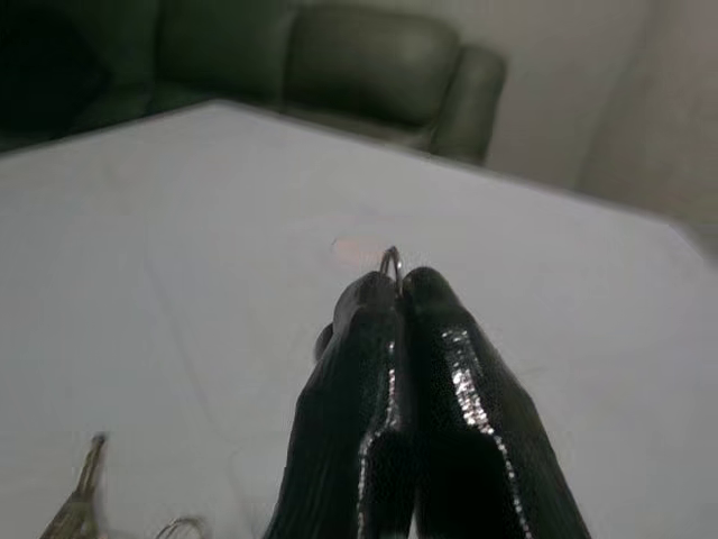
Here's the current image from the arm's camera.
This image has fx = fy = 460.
The range from the camera to the spot at pixel (128,490) is 18.6cm.
From the spot at pixel (227,272) to the spot at pixel (512,383) it is 29.7cm.
The spot at pixel (227,272) lies at roughly 33.8cm from the camera.
The distance from the camera to the spot at pixel (357,218) exceeds that to the spot at pixel (454,323) by 39.0cm.
Of the spot at pixel (595,380) and the spot at pixel (512,383), the one farther from the camera is the spot at pixel (595,380).
Straight-line distance, the spot at pixel (357,218) to the spot at pixel (595,380): 25.7cm.
The segment joining the spot at pixel (454,323) and the spot at pixel (128,490) has a length of 17.9cm.
